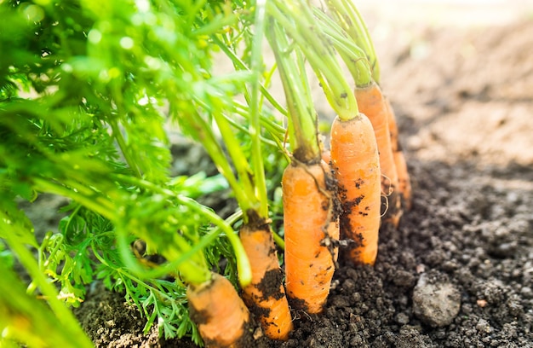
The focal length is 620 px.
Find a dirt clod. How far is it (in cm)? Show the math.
Position in the image: (435, 300)
Edges: (421, 275), (448, 324)
Apparent size = √((448 − 421)² + (324 − 275)²) = 56 px
Real size ≈ 3.9 cm
Distance from the camera = focal length × real size ÷ apparent size = 620 × 3.9 ÷ 56 = 43.2 cm
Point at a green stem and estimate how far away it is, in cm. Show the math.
Position in the image: (296, 97)
Edges: (276, 22), (312, 162)
Apparent size = √((312 − 276)² + (162 − 22)²) = 145 px
Real size ≈ 8.4 cm
Distance from the camera = focal length × real size ÷ apparent size = 620 × 8.4 ÷ 145 = 35.9 cm
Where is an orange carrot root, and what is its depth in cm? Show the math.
Position in the image: (309, 234)
Edges: (306, 165), (311, 311)
Apparent size = √((311 − 306)² + (311 − 165)²) = 146 px
Real size ≈ 9.4 cm
Distance from the camera = focal length × real size ÷ apparent size = 620 × 9.4 ÷ 146 = 39.9 cm
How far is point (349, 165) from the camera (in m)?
0.43
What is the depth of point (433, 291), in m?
0.44
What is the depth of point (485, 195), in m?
0.56
